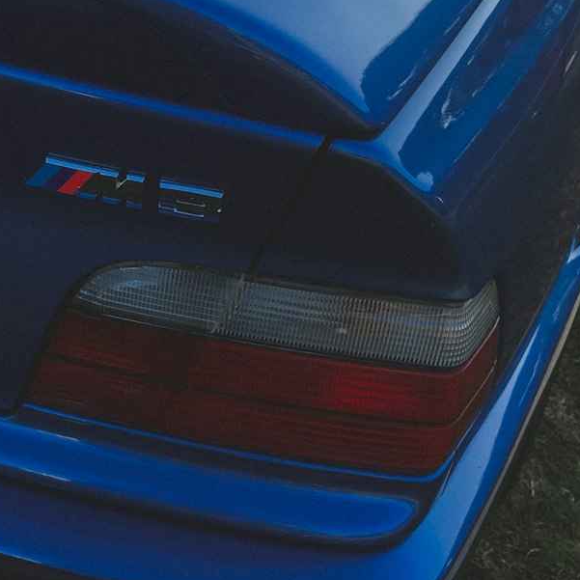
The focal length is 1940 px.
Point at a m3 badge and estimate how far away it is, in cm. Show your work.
Location: (125, 189)
Edge pixels: (33, 174), (221, 207)
Apparent span = √((221 - 33)² + (207 - 174)²) = 191 px
Physical span ≈ 14.4 cm
Depth = focal length × physical span / apparent span = 1940 × 14.4 / 191 = 146.3 cm
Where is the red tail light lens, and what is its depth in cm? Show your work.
Location: (272, 376)
Edge pixels: (48, 349), (488, 384)
Apparent span = √((488 - 48)² + (384 - 349)²) = 441 px
Physical span ≈ 35.2 cm
Depth = focal length × physical span / apparent span = 1940 × 35.2 / 441 = 154.8 cm
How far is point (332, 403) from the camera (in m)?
1.552
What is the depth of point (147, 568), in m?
1.559
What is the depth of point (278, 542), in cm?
156.2
